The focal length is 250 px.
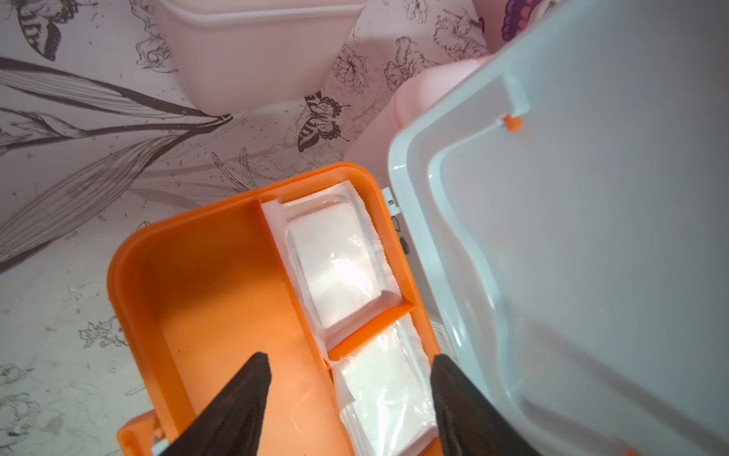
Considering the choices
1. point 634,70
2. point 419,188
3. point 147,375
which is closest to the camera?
point 634,70

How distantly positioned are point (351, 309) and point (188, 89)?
0.772ft

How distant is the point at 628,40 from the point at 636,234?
66 millimetres

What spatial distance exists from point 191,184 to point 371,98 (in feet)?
0.795

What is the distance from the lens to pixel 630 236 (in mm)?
102

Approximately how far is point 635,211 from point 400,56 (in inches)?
14.30

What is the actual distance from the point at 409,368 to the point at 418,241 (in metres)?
0.092

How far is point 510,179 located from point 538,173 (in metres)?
0.013

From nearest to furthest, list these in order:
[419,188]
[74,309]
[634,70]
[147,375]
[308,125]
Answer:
[634,70], [147,375], [419,188], [74,309], [308,125]

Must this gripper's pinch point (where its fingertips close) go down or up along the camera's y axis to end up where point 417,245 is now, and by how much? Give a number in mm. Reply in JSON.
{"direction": "up", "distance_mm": 36}

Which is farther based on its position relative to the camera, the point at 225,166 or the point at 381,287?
the point at 225,166

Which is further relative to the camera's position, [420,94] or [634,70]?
[420,94]

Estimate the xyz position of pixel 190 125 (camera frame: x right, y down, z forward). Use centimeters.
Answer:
(-16.3, -9.2, 25.7)

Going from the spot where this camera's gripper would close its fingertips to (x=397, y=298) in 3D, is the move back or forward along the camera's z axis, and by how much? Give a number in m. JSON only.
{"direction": "forward", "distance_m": 0.095}

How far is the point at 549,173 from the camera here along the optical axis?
11.7cm

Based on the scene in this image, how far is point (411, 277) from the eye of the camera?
184 mm

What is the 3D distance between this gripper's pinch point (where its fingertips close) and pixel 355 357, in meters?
0.084

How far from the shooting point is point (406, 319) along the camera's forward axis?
0.627 feet

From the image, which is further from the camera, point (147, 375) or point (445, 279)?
point (445, 279)

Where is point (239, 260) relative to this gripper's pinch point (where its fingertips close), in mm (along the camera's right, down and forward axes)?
(-72, -29, 67)

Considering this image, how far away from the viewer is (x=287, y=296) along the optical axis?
17.3 cm

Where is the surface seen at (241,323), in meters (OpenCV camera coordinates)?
(-0.069, 0.059, 0.160)

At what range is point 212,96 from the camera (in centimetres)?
23.5

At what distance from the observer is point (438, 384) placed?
89 mm

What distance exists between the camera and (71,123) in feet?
0.722

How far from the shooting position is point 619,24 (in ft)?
0.273

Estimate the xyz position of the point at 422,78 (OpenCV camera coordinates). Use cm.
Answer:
(5.1, -10.0, 18.7)
